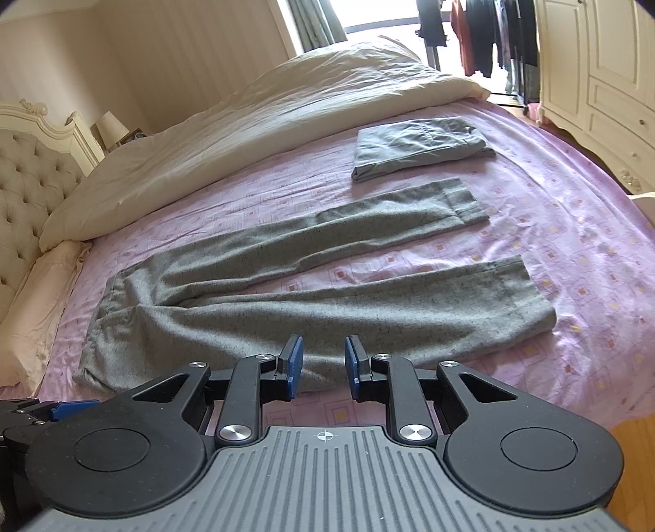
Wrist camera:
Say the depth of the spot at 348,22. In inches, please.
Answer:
81.9 inches
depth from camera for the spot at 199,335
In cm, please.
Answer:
43.5 centimetres
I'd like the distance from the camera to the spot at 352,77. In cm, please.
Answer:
100.2 centimetres
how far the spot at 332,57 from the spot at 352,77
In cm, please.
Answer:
20.1 centimetres
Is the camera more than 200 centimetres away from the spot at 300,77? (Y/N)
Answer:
N
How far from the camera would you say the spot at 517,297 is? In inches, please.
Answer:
13.2 inches
